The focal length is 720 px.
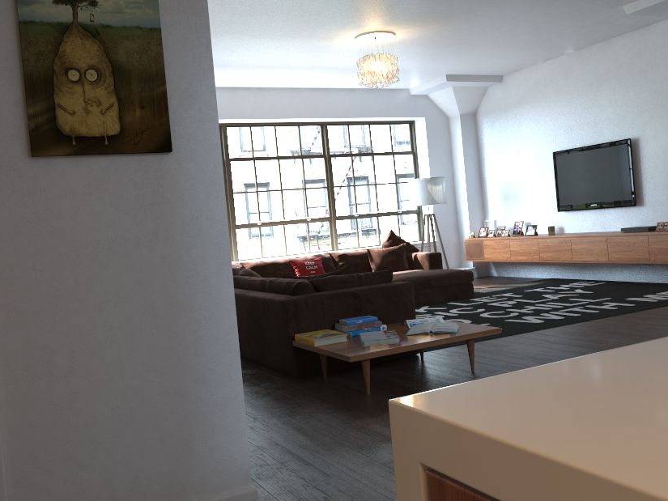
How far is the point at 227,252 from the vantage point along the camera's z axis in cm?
266

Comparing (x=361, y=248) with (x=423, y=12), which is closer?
(x=423, y=12)

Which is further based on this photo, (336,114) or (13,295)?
(336,114)

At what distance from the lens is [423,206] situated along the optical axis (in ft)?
37.3

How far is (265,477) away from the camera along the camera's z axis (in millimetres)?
3054

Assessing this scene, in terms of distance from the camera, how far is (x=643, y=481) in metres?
0.44

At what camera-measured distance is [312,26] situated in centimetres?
704

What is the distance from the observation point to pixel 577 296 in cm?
774

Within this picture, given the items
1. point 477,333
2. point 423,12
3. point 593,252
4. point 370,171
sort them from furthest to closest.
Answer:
point 370,171 → point 593,252 → point 423,12 → point 477,333

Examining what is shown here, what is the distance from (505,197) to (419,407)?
10.4 metres

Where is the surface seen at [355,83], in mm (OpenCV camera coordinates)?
(300, -2374, 10160)

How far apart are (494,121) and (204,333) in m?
8.90

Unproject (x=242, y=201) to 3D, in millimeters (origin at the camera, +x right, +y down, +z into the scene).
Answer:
(-1282, -684, 10138)

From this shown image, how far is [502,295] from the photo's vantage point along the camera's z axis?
8.44 metres

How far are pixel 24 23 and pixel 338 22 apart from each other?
4.97 meters

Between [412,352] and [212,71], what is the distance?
321cm

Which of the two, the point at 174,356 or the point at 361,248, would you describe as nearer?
the point at 174,356

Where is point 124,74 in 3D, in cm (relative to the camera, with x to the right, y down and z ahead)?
(-71, -60, 247)

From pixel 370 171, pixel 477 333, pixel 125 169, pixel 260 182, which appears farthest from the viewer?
pixel 370 171

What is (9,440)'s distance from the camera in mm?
2342

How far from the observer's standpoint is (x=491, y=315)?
22.9ft

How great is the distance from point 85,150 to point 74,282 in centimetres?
44

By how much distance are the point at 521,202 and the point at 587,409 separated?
33.2 feet
